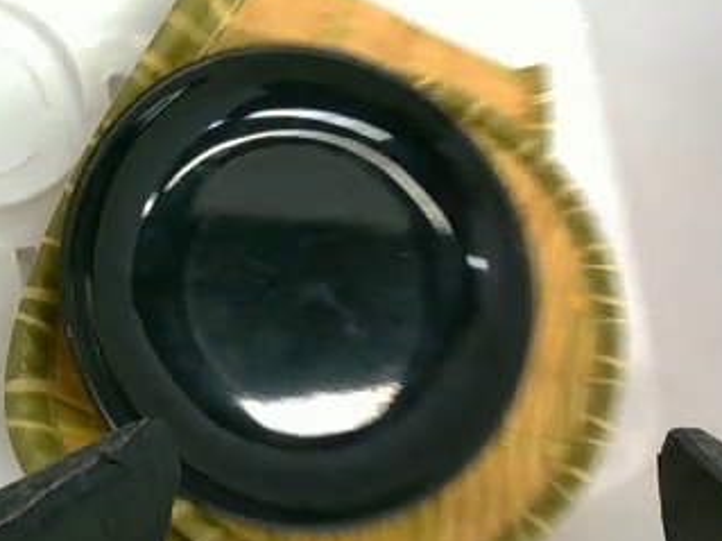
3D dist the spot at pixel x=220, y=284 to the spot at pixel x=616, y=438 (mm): 198
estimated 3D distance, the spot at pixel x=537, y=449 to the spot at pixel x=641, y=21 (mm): 194
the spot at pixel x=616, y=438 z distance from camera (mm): 376
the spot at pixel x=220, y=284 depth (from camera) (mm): 272
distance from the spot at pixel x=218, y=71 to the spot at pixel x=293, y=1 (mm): 55
